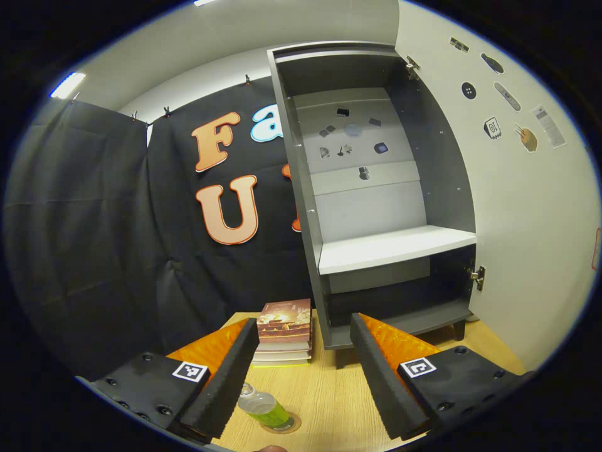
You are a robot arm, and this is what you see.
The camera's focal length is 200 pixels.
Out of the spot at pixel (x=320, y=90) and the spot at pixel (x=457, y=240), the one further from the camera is the spot at pixel (x=320, y=90).
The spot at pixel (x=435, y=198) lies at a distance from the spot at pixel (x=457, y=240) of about 22.1 cm.
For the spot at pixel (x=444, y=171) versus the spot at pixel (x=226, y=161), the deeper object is the spot at pixel (x=226, y=161).
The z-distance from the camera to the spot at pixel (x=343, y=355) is 44.0 cm.
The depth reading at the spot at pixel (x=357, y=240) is 53.1 cm.
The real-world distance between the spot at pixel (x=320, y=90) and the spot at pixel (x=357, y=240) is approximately 63.1 cm.
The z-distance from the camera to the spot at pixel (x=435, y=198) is 47.4 cm.
